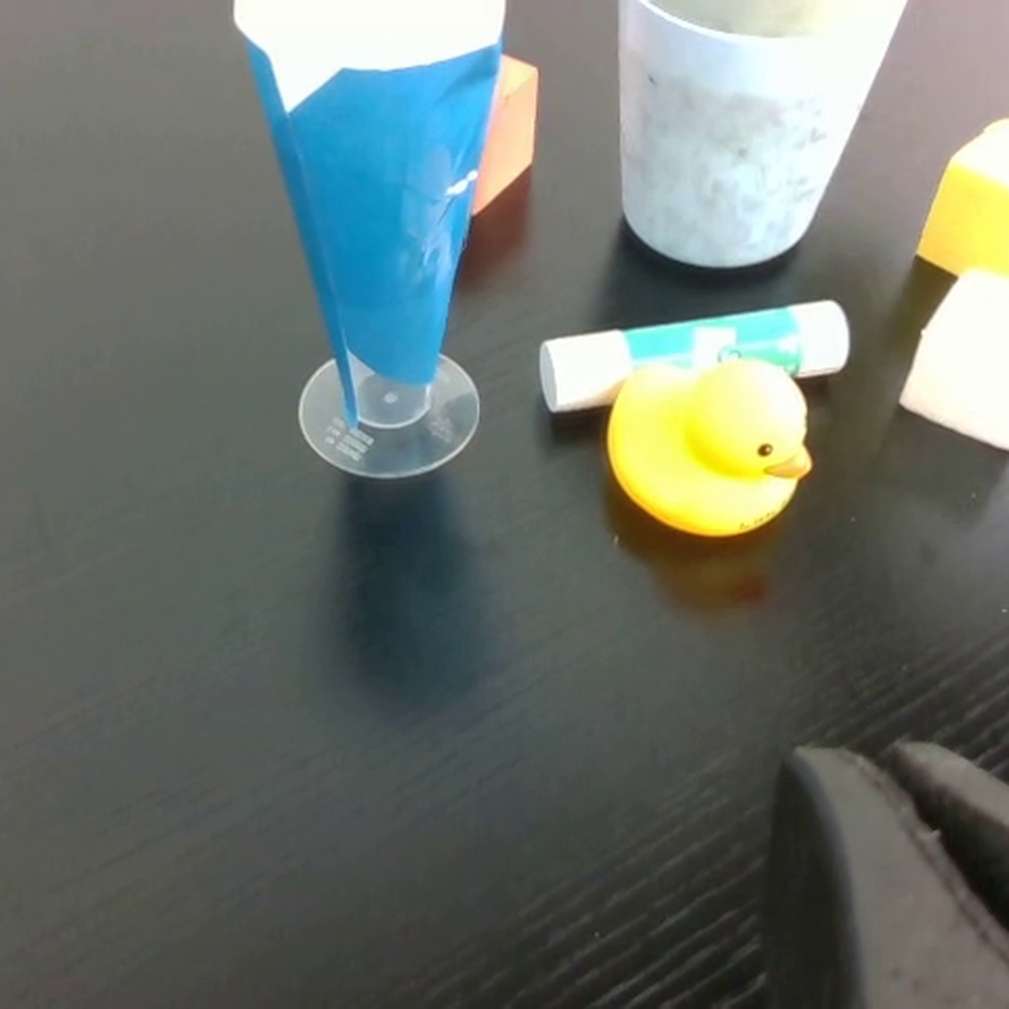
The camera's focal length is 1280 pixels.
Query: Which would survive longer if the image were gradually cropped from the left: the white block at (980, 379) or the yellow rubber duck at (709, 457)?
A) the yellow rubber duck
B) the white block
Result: B) the white block
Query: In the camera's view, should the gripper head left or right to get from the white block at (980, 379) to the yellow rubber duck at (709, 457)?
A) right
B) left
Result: B) left
